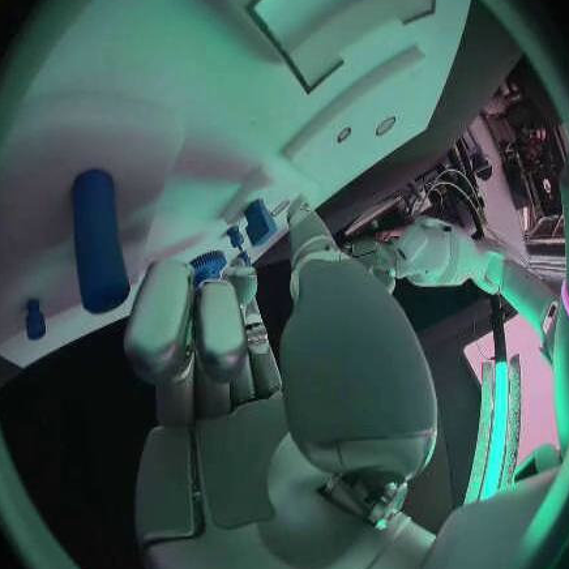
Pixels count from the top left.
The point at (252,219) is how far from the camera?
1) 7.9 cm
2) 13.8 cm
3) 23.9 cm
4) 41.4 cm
2)
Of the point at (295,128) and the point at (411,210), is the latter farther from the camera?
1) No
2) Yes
2)
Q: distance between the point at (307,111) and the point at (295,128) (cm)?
1.2 cm.
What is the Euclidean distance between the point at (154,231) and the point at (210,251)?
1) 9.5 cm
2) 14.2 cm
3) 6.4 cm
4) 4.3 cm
1)
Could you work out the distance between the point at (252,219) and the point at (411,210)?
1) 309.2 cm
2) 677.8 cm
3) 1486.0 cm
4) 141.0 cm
4)
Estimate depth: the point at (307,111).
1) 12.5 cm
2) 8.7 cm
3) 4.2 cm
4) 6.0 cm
2)
